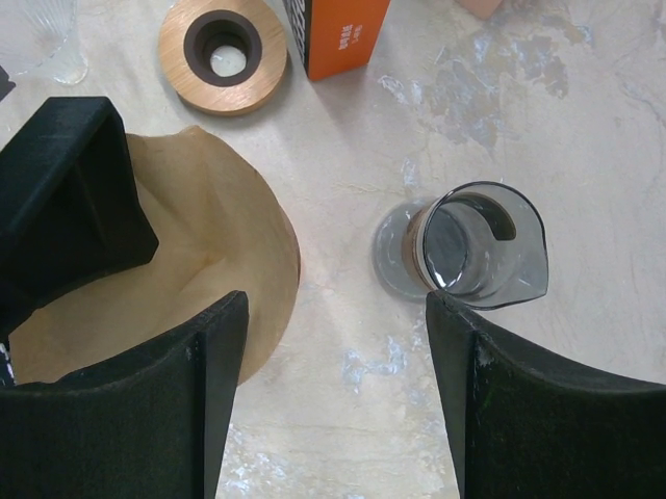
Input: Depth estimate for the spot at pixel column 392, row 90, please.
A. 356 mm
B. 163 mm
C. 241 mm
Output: A.
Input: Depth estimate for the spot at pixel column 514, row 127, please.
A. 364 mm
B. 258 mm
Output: A.
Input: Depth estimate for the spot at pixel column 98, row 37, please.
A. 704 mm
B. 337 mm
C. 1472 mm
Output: B.
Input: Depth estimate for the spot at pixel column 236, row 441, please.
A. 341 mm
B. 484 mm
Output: A.
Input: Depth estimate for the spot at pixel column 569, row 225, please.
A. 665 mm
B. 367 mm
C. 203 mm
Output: B.
